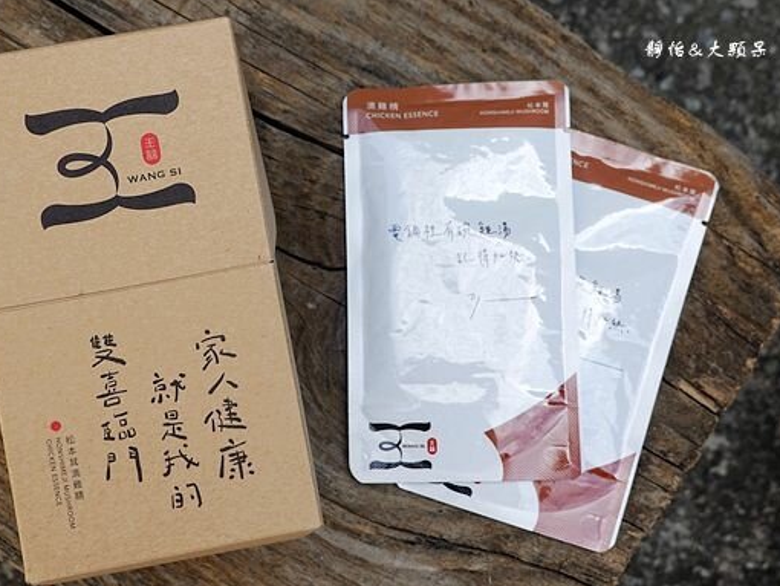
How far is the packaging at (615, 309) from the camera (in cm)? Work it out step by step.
Edges: (626, 145), (505, 523)
Actual span ~ 17.2 cm
Apparent span = sqrt((626 - 505)**2 + (523 - 145)**2) = 397 px
Focal length ~ 1210 px
Distance = focal length * actual span / apparent span = 1210 * 17.2 / 397 = 52.4 cm
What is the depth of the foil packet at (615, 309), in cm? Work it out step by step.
Edges: (626, 145), (505, 523)
Actual span ~ 17.2 cm
Apparent span = sqrt((626 - 505)**2 + (523 - 145)**2) = 397 px
Distance = focal length * actual span / apparent span = 1210 * 17.2 / 397 = 52.4 cm
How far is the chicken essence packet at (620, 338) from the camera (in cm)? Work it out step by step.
Edges: (626, 145), (504, 524)
Actual span ~ 17.2 cm
Apparent span = sqrt((626 - 504)**2 + (524 - 145)**2) = 398 px
Distance = focal length * actual span / apparent span = 1210 * 17.2 / 398 = 52.3 cm
